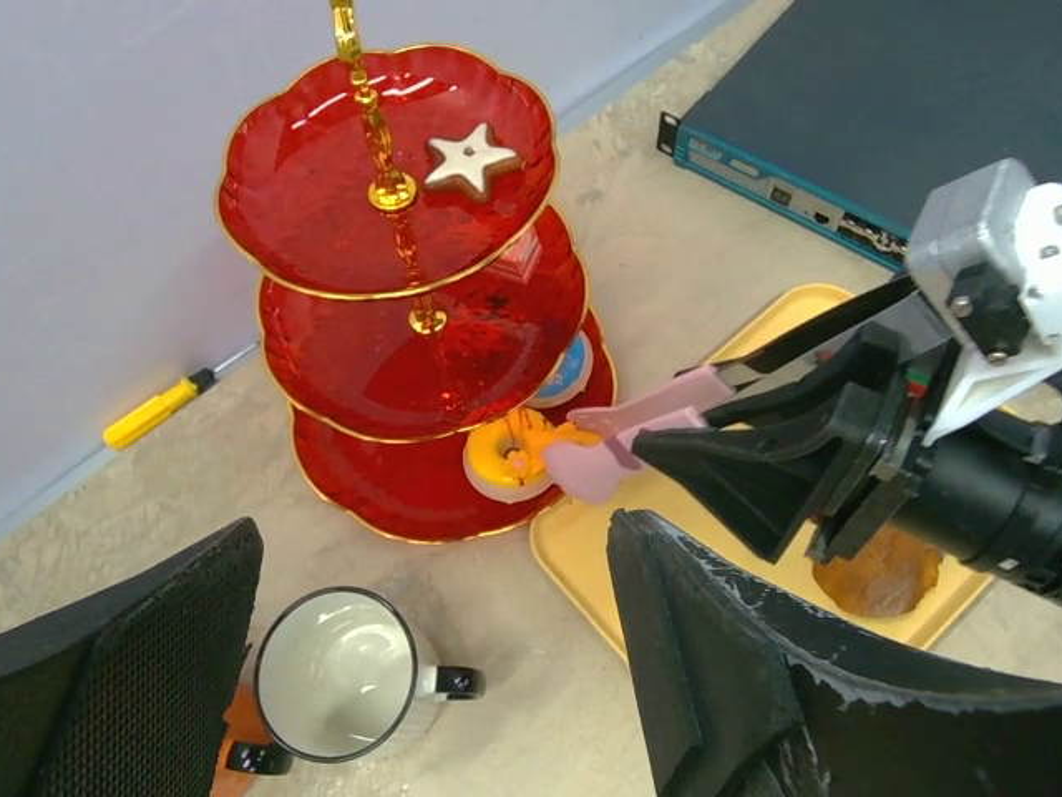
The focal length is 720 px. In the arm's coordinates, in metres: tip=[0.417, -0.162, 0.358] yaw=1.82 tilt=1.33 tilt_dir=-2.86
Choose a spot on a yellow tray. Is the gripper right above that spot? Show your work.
Yellow tray: pixel (573, 523)
Where the gripper would land: (543, 705)
Gap right in the image ≈ 0.025 m
Gap up in the image ≈ 0.114 m
Image right, in the arm's axes = (cos(yaw), sin(yaw)) = (cos(1.82), sin(1.82)) = (-0.247, 0.969)
Image up, in the arm's axes = (-sin(yaw), cos(yaw)) = (-0.969, -0.247)
Move = gap right · image right + gap up · image up = 0.025 · (-0.247, 0.969) + 0.114 · (-0.969, -0.247) = (-0.117, -0.004) m
New position = tip + move = (0.417, -0.162) + (-0.117, -0.004) = (0.300, -0.166) m
Length of the move = √((-0.117)² + (-0.004)²) = 0.117 m
Lined up (within 0.02 m)? 0.117 ≥ 0.02, so no
